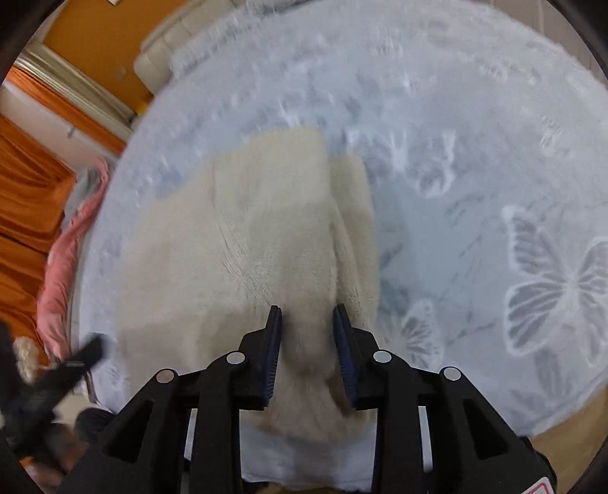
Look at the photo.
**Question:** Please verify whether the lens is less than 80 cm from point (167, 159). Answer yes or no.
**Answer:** yes

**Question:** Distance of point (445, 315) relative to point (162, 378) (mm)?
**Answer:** Straight line: 171 mm.

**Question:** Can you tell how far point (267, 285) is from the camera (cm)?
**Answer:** Its depth is about 15.9 cm.

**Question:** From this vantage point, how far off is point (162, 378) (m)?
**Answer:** Its depth is about 0.063 m.

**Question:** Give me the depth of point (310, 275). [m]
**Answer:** Roughly 0.149 m.

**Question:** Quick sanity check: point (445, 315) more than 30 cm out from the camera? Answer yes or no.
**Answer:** no

